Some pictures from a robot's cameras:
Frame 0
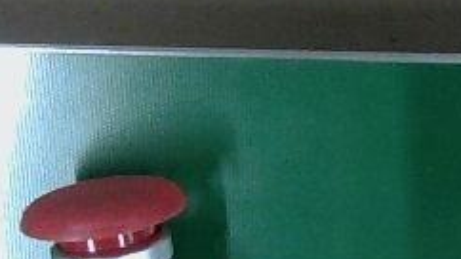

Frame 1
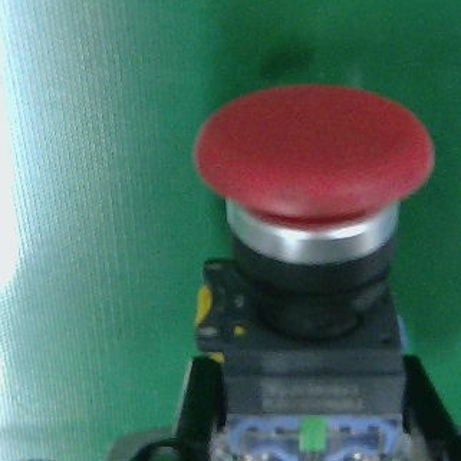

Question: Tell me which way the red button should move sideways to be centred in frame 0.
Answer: right

